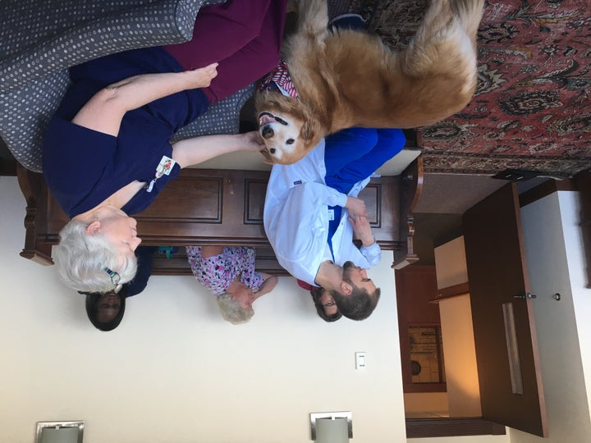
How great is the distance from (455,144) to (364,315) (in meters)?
1.32

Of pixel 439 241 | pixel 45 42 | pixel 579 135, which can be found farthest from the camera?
pixel 439 241

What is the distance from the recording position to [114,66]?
3.83 ft

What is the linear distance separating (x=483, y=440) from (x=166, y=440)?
2180mm

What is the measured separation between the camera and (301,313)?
9.65 feet

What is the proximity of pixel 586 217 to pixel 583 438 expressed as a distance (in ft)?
4.40

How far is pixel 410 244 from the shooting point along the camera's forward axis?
2.38 metres

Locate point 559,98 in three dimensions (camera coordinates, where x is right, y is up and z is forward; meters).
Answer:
(1.24, 0.58, 2.29)

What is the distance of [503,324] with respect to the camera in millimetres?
3229

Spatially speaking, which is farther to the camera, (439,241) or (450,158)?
(439,241)

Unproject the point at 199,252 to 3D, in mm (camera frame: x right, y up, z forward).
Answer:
(-484, -156, 2473)

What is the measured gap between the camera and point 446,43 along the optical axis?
1394 millimetres

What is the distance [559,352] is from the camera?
3141 mm

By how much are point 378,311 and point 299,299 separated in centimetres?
49

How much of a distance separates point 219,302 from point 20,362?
1.14m

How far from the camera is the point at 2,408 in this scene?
2.63 m

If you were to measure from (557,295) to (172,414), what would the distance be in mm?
2502

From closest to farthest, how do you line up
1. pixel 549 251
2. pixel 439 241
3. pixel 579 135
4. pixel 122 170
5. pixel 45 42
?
pixel 45 42 < pixel 122 170 < pixel 579 135 < pixel 549 251 < pixel 439 241

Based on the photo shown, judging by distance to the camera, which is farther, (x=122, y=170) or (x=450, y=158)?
(x=450, y=158)

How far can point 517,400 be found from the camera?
3.09 m

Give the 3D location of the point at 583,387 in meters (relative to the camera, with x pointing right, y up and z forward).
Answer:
(1.73, -1.00, 2.94)

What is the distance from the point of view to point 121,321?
278cm

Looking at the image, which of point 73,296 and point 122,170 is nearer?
point 122,170
